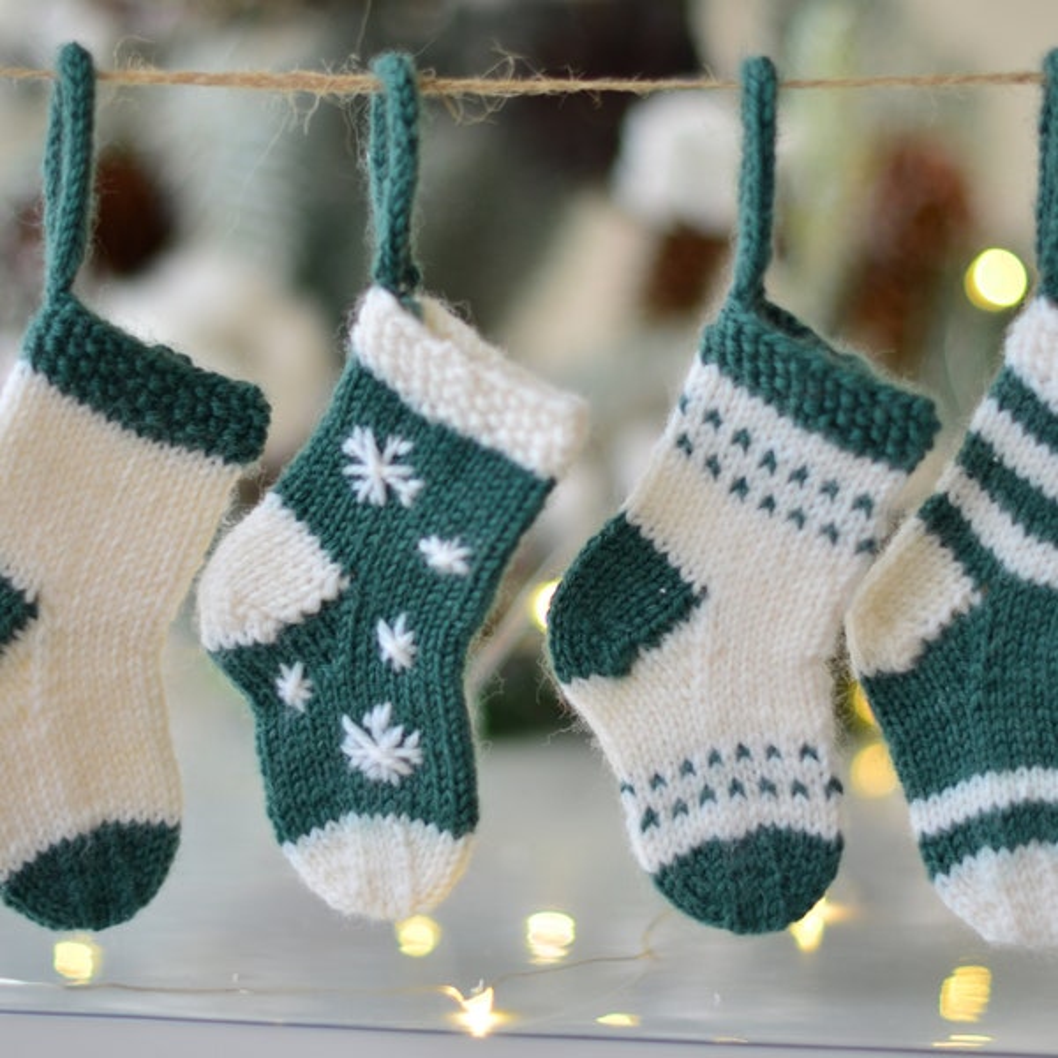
Please check if the loop hanger on twine at x=394, y=175's width goes beyond 2 cm.
no
Please check if the hanging loop at x=67, y=168's width goes beyond 2 cm.
no
The loop hanger on twine at x=394, y=175 — depth (centimeters)?
From the lens, the loop hanger on twine at x=394, y=175 is about 38.6 cm away.
Please estimate the real-world length of the knitted mini stocking at x=741, y=595, taking its longest visible dimension. Measure in centimeters.
The estimated length of the knitted mini stocking at x=741, y=595 is 16.4 cm.
What's the overall length of the hanging loop at x=67, y=168 (centimeters)?
From one end to the other, the hanging loop at x=67, y=168 is roughly 4.6 cm.
Could you estimate how far the knitted mini stocking at x=741, y=595 is from the camera (centimeters)?
The z-distance from the camera to the knitted mini stocking at x=741, y=595 is 41.1 cm.
